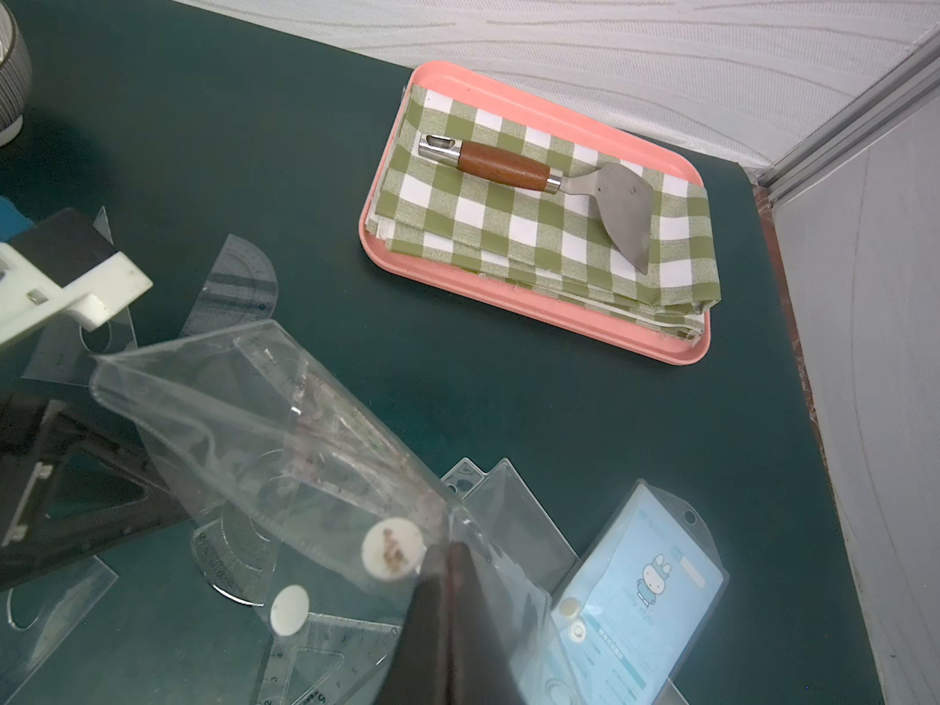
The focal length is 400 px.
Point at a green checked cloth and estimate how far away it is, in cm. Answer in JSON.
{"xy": [528, 238], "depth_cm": 34.5}
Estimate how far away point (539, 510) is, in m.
0.28
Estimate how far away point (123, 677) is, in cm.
20.3
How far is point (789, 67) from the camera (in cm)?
37.4
